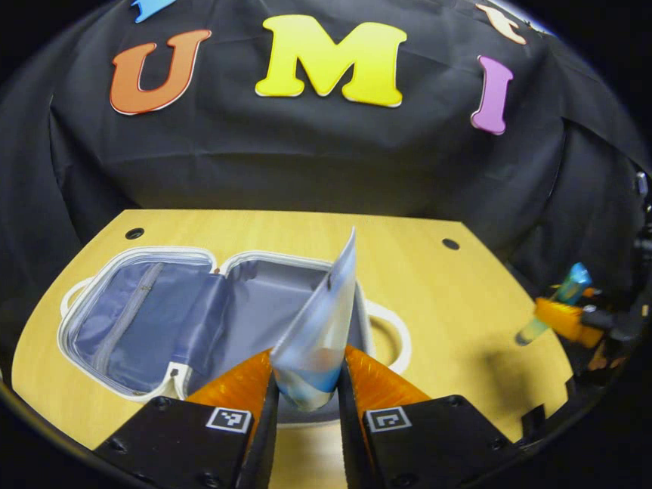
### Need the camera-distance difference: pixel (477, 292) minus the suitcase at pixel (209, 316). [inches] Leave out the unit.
7.1

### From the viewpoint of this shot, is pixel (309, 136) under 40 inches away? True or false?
true

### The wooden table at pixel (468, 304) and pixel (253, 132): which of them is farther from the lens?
pixel (253, 132)

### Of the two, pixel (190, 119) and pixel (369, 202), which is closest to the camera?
pixel (190, 119)

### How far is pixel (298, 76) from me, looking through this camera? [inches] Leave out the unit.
15.9

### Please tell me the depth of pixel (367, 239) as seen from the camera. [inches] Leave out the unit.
21.7

